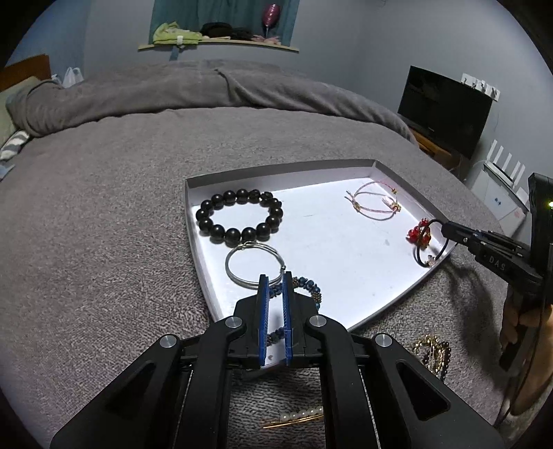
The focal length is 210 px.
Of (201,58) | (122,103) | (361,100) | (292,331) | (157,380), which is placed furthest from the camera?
(201,58)

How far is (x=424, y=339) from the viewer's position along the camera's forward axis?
13.3cm

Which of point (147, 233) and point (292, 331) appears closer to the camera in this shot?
point (292, 331)

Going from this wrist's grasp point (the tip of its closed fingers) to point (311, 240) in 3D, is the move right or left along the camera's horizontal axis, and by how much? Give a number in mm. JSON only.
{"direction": "right", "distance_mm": 35}

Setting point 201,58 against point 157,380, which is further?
point 201,58

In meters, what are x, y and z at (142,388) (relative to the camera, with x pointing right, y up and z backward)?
(-0.041, -0.049, -0.042)

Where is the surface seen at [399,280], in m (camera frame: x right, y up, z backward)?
(0.122, -0.052, -0.183)

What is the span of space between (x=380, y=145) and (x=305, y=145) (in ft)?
0.84

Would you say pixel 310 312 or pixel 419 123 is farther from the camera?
pixel 419 123

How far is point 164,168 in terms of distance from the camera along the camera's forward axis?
28.1cm

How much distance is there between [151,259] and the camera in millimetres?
167

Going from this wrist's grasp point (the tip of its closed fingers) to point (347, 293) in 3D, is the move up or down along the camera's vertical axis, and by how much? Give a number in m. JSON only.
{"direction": "down", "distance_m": 0.021}

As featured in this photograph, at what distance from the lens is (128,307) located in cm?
13.0

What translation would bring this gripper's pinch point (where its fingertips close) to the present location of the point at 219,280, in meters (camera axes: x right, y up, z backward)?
(-0.045, -0.007, -0.032)

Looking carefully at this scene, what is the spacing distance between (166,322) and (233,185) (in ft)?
0.52

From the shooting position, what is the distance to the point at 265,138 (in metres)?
0.40

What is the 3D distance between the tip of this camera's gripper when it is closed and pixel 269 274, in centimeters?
4.4

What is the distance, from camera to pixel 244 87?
557 mm

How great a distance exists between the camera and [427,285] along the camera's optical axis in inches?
7.04

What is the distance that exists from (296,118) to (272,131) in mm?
162

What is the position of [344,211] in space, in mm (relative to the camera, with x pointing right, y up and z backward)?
(83, 21, -253)

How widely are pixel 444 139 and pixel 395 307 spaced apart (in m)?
1.44

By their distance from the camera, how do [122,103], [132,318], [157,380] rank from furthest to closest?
[122,103] → [132,318] → [157,380]

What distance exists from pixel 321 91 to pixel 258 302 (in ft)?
2.48

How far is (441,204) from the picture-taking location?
31.7 cm

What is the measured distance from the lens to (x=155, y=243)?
0.18 meters

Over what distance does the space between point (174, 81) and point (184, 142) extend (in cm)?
39.1
